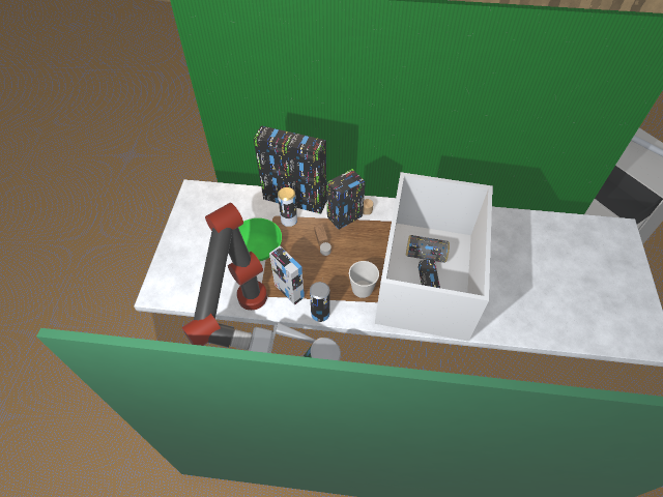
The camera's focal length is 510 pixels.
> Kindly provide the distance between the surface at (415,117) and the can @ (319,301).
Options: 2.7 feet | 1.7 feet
2.7 feet
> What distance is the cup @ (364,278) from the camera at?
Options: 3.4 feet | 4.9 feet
4.9 feet
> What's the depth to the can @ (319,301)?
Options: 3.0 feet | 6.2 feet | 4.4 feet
4.4 feet
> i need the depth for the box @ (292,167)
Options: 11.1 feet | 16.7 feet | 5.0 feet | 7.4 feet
5.0 feet
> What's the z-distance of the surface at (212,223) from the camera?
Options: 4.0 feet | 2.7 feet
4.0 feet
